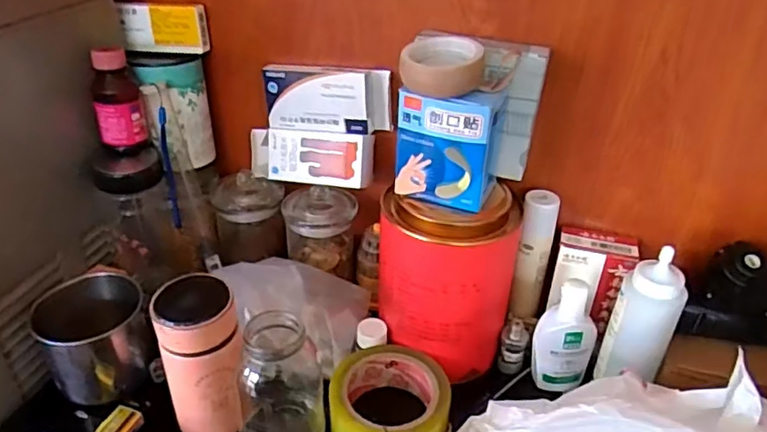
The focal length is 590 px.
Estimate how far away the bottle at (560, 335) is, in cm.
54.6
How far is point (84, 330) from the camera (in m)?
0.511
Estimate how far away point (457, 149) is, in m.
0.469
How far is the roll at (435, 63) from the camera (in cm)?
46.3
